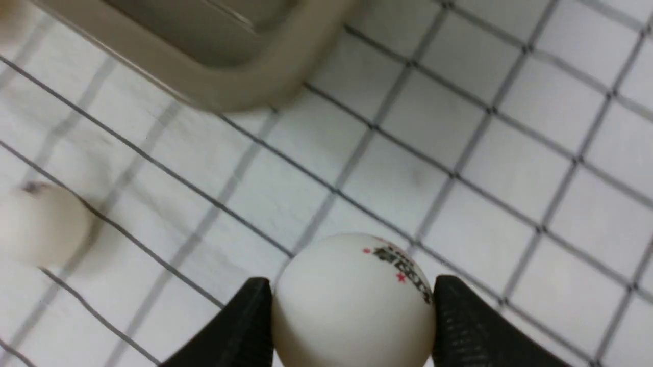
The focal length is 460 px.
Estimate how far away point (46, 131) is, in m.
0.261
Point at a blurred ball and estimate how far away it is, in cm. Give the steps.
Location: (41, 225)
Edge pixels: (48, 183), (48, 267)
Apparent span = 267 - 183 = 84 px
Physical span ≈ 4.4 cm
Distance from the camera = focal length · physical span / apparent span = 460 · 4.4 / 84 = 24.1 cm
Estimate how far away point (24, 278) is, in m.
0.246
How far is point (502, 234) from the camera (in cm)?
24.7
